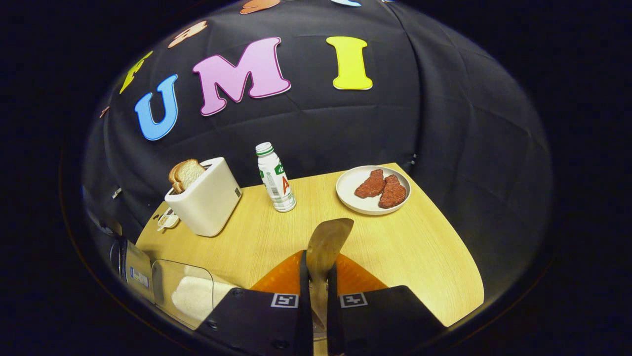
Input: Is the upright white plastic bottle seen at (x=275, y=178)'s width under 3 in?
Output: yes
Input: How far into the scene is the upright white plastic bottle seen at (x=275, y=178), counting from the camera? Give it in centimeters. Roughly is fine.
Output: Approximately 36 cm.
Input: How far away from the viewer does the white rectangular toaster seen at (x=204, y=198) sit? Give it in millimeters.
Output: 330 mm from the camera.
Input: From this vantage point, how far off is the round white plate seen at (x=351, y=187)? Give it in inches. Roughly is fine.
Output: The round white plate seen at (x=351, y=187) sits about 17 in away.
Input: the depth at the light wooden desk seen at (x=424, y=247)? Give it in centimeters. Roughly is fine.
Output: About 24 cm.
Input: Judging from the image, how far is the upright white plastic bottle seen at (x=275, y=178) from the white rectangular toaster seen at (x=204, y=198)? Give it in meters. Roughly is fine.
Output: I'd say 0.20 m.
